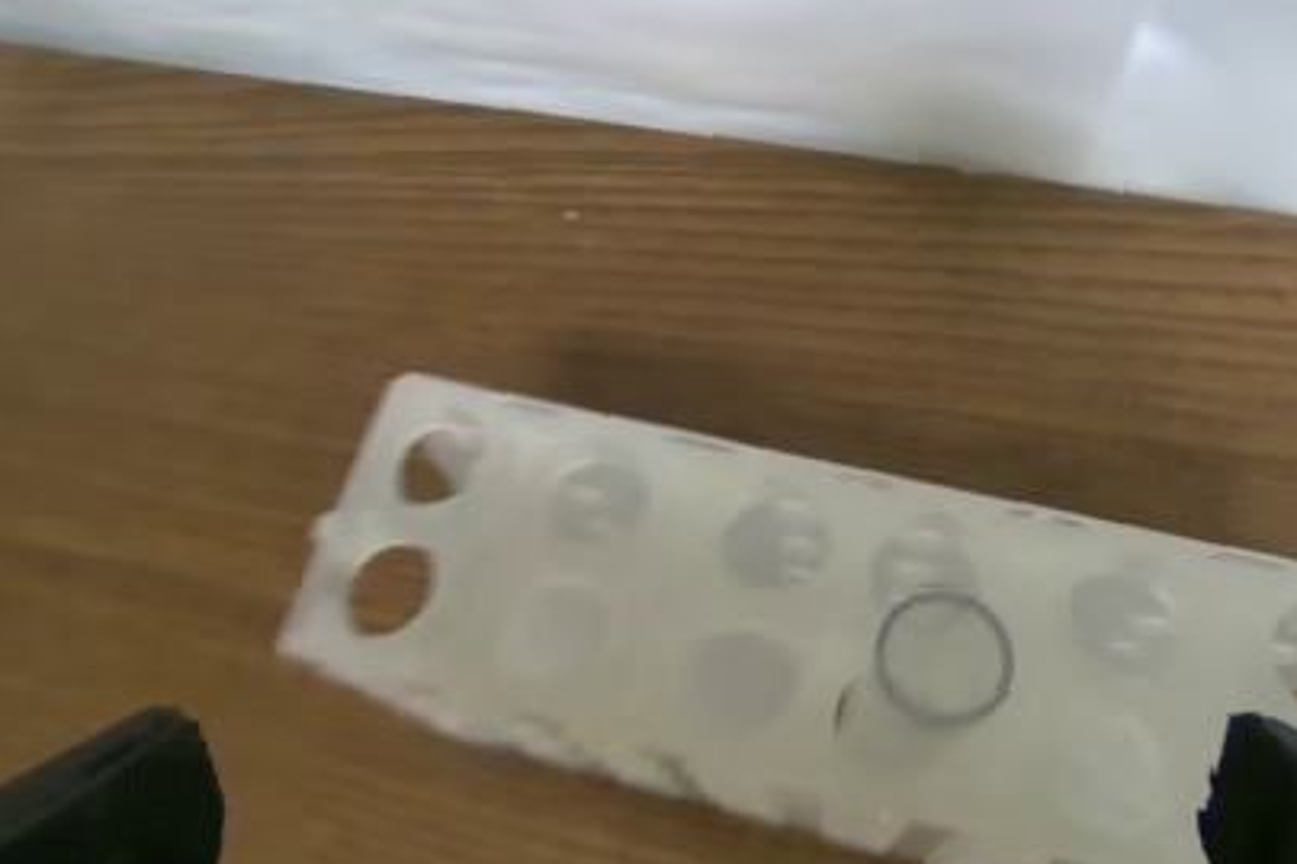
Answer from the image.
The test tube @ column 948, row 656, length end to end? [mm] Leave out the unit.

31

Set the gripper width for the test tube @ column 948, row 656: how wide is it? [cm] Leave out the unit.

1.9

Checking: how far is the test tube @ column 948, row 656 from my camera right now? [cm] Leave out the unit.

16.4

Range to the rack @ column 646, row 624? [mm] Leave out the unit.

172

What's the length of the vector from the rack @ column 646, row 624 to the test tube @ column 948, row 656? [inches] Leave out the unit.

1.9

